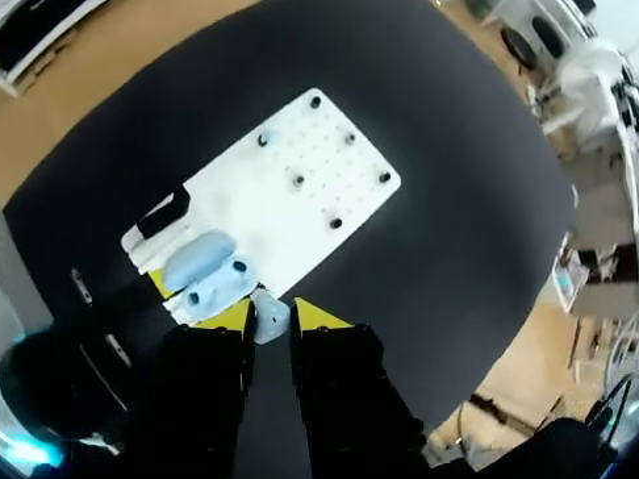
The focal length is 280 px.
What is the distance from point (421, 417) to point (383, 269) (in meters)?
0.234

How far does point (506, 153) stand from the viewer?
373 millimetres

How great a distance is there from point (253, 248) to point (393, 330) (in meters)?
0.190

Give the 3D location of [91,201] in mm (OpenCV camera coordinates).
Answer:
(-272, -36, 250)

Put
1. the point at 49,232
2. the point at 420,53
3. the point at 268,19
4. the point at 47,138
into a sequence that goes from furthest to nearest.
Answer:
the point at 47,138
the point at 420,53
the point at 268,19
the point at 49,232

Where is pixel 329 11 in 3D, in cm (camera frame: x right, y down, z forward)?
(2.8, -35.4, 33.0)

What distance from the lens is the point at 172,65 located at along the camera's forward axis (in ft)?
0.916

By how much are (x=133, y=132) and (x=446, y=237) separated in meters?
0.416

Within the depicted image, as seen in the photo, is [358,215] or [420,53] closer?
[358,215]

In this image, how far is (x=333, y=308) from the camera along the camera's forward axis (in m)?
0.300

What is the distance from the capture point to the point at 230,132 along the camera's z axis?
28.9 cm

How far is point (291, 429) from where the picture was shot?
0.924 feet

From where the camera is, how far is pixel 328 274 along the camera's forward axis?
0.301 metres

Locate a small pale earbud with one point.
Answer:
(270, 320)

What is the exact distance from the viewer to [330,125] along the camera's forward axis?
0.307 m

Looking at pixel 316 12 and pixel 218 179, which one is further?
pixel 316 12

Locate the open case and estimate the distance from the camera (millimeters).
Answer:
[204,270], 145 millimeters

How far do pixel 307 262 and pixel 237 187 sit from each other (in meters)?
0.108

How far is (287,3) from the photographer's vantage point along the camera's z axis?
318mm
